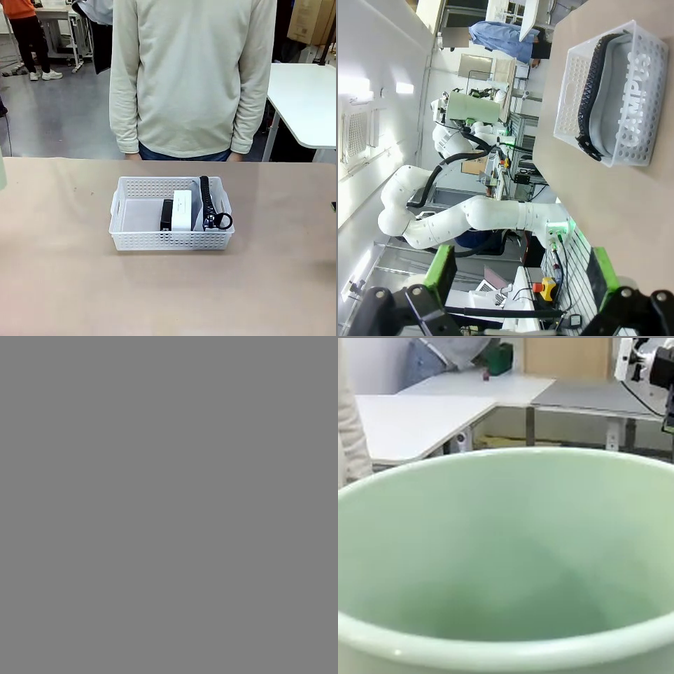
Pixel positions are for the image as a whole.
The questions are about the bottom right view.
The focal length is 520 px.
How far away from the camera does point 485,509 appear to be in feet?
0.40

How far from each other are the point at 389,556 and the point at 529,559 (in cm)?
3.4

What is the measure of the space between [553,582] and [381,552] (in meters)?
0.04

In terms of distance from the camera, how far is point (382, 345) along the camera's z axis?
8.135 ft

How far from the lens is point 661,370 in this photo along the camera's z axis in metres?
0.78

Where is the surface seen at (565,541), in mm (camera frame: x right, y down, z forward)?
(14, 8, 122)

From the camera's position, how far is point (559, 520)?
0.397 ft

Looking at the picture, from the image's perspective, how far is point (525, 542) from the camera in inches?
4.87

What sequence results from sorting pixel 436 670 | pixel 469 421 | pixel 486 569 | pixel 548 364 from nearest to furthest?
pixel 436 670 → pixel 486 569 → pixel 469 421 → pixel 548 364

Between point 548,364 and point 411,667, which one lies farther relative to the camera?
point 548,364

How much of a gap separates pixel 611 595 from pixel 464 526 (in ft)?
0.13

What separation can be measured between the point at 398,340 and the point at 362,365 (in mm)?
357

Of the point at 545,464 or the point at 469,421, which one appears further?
the point at 469,421

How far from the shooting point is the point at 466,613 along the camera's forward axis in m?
0.13

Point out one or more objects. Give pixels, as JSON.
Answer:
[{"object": "cup", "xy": [530, 646]}]

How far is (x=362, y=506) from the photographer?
10.4cm

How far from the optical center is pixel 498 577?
126 millimetres

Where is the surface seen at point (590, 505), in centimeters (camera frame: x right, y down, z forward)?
(1.9, 0.0, 11.7)
